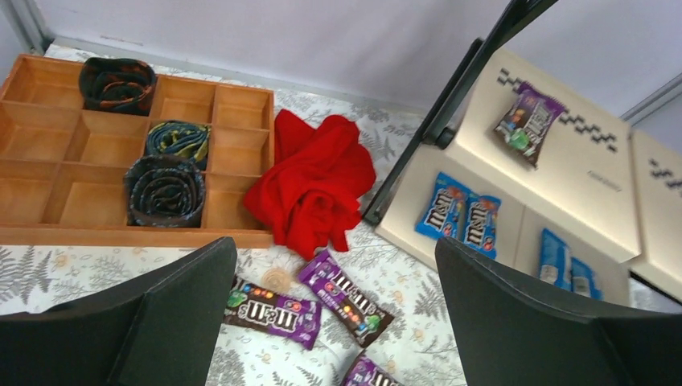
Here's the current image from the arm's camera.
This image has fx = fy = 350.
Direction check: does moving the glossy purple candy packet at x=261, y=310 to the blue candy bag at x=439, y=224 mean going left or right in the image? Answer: right
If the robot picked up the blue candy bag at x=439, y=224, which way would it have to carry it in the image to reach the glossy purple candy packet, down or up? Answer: down
